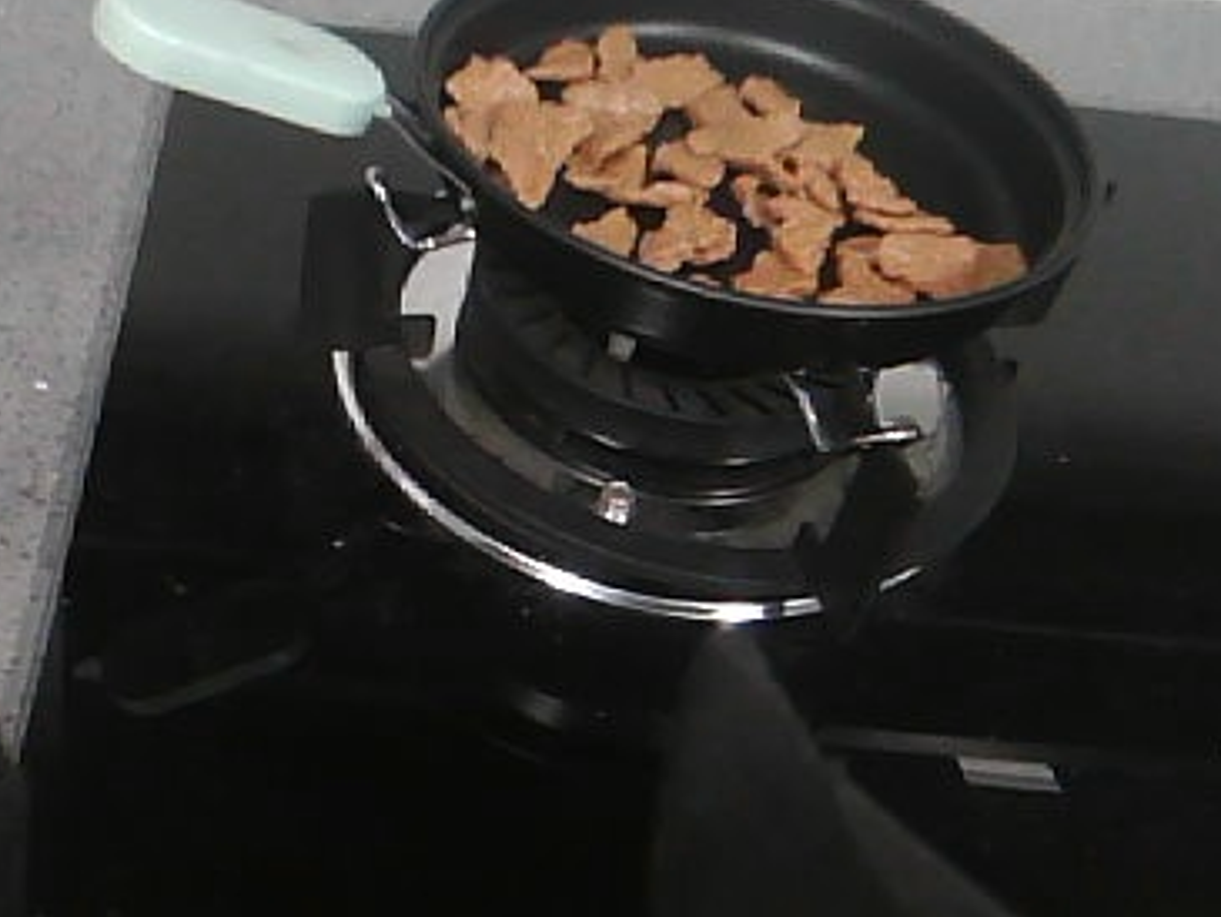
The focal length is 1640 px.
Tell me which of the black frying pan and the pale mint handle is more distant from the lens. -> The black frying pan
